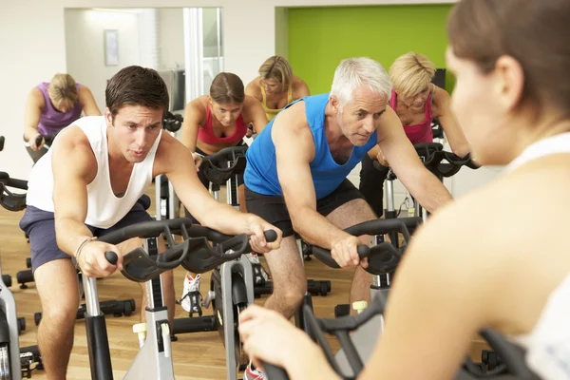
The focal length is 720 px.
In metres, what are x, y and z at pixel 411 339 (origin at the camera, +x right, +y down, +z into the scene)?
(0.12, 0.15, 0.70)

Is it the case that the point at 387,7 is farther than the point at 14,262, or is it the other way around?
the point at 387,7

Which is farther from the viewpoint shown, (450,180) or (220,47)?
(220,47)

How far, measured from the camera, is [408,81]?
146 inches

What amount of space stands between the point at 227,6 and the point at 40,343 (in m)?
5.10

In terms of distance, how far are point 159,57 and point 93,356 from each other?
23.5ft

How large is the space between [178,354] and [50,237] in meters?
1.10

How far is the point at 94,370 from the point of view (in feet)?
7.34

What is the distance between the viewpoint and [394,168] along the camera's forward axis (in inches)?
110

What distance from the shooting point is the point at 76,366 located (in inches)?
127

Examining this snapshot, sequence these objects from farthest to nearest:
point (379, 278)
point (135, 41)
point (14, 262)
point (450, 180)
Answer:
point (135, 41), point (450, 180), point (14, 262), point (379, 278)

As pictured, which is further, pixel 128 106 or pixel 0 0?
pixel 0 0

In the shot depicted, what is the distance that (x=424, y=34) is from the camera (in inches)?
274

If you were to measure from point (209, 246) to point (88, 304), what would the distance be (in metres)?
0.55

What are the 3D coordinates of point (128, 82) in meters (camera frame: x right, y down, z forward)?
(-0.50, -0.34, 2.30)

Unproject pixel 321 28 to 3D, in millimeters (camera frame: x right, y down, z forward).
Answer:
(363, -1600, 7191)

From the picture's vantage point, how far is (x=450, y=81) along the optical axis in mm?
6758

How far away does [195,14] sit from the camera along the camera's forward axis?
8.63 metres

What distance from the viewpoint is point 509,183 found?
2.20 ft

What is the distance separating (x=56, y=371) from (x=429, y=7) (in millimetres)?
5457

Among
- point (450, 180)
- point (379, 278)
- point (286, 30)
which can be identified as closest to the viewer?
point (379, 278)

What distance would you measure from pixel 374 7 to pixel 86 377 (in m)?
5.02

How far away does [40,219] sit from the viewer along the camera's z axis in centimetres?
257
